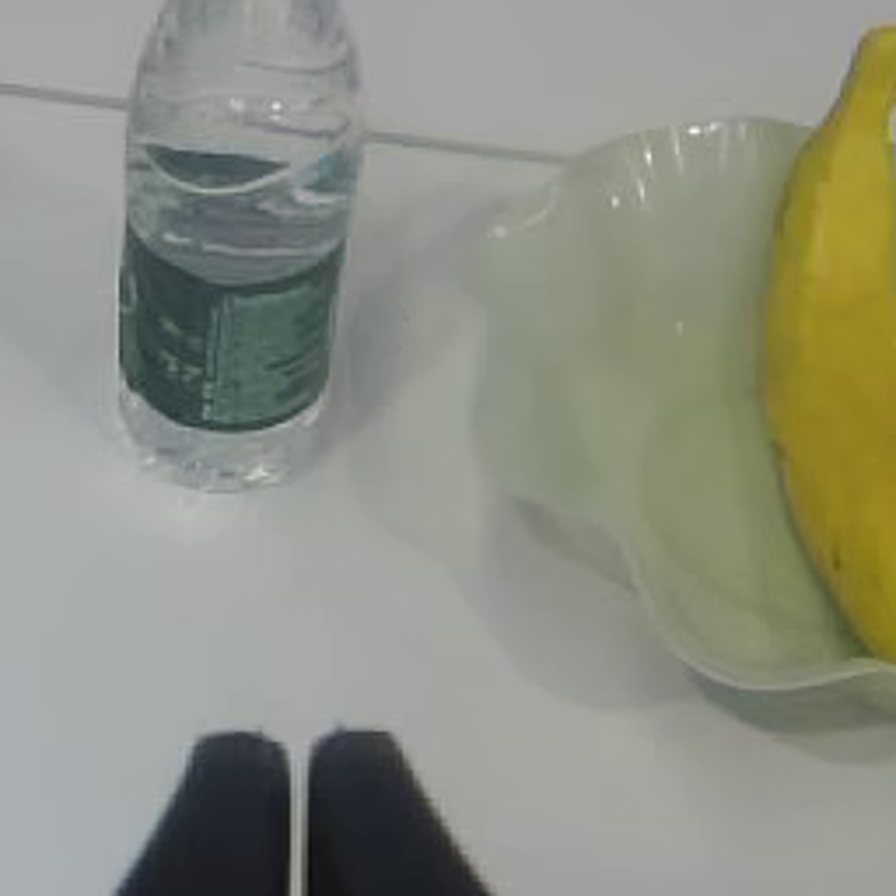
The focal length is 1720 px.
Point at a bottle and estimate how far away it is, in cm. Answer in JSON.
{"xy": [243, 148], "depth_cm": 39.2}
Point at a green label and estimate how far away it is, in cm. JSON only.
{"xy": [229, 358], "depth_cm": 42.7}
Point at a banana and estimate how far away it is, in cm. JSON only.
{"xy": [880, 512], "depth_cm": 43.4}
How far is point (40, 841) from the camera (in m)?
0.395
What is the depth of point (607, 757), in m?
0.422
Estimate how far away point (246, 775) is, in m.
0.111
